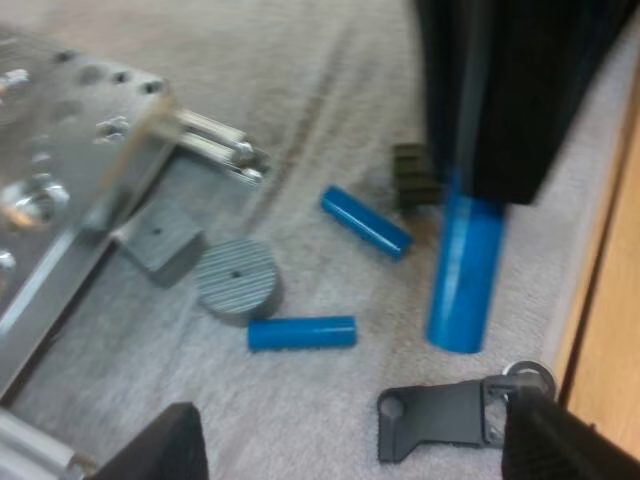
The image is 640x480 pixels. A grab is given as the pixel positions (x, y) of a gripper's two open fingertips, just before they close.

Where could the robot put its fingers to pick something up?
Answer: [[305, 201], [427, 251]]

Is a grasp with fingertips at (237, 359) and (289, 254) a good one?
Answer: Yes

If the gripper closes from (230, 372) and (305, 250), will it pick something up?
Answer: Yes

